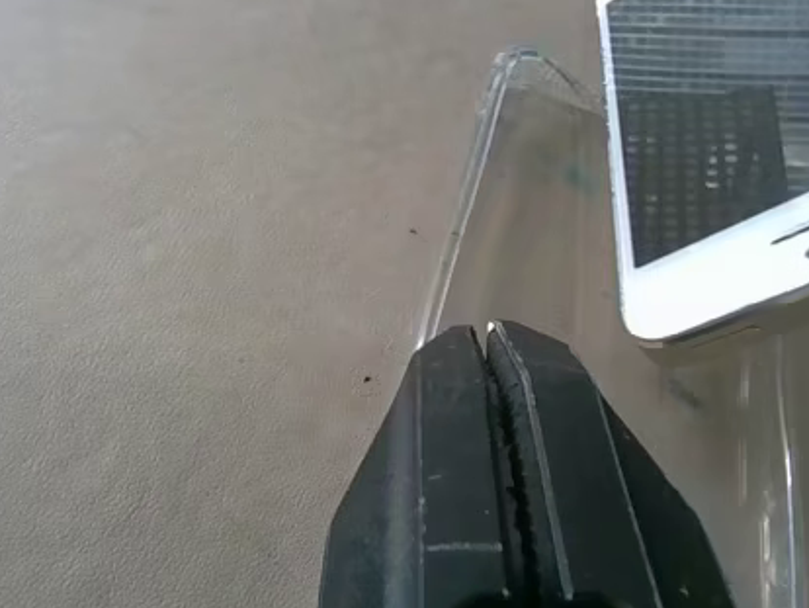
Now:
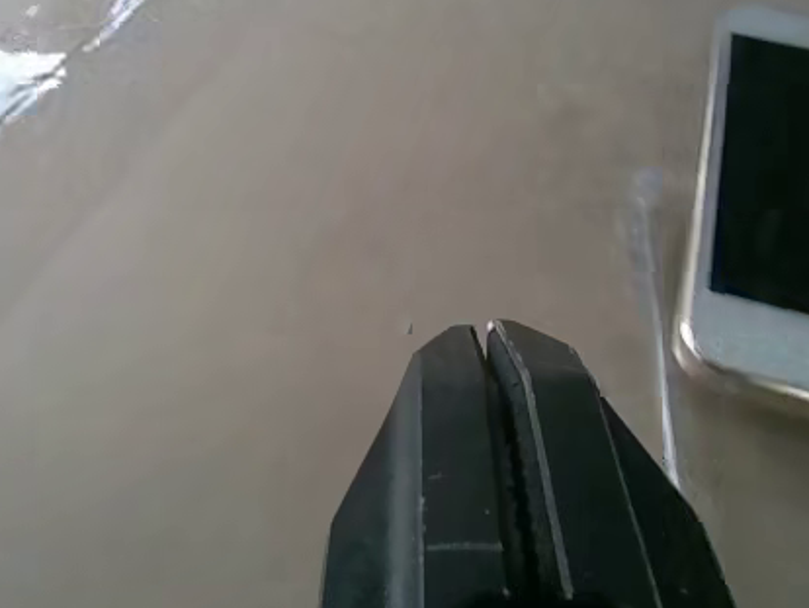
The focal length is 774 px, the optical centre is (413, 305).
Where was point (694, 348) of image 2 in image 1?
moved
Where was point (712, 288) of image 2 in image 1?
moved
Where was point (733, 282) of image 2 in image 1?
moved
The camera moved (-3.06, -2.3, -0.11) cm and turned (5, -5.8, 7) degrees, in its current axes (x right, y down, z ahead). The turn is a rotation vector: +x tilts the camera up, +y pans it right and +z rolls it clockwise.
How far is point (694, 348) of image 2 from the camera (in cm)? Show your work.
In image 1: it moved, so can't triangulate
Depth ≈ 12.7 cm
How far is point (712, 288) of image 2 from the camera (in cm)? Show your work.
In image 1: it moved, so can't triangulate
Depth ≈ 13.5 cm
